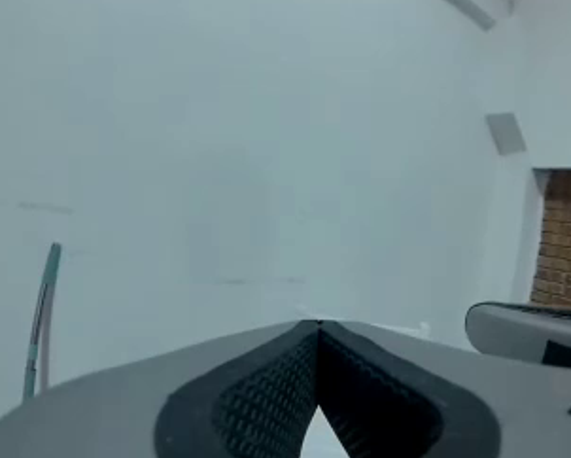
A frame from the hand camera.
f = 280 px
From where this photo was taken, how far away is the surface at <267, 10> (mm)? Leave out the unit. 654
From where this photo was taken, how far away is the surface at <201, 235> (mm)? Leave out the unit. 728
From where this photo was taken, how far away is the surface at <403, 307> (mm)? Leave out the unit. 1032
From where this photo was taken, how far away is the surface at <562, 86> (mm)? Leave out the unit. 820
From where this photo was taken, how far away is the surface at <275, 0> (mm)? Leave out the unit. 653
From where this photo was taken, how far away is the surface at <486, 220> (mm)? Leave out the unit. 1162
